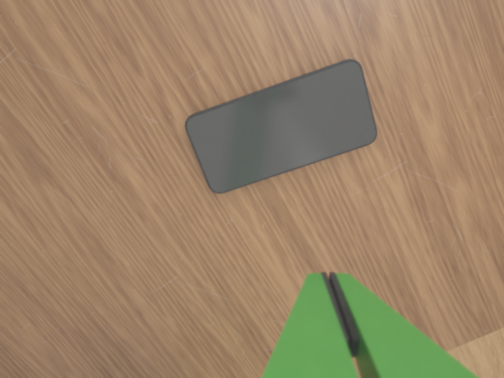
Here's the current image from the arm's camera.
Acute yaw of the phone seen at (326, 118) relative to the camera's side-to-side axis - 19°
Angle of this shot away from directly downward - 20°
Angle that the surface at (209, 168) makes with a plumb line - 90°
